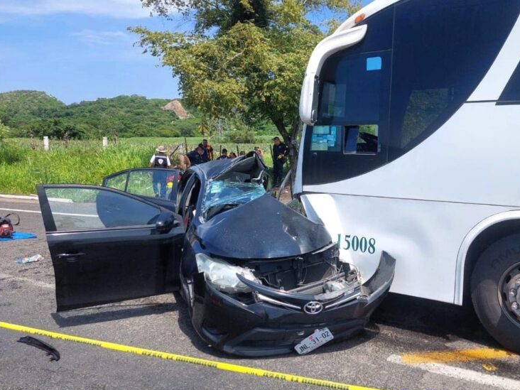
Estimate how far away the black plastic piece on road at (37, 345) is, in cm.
354.9
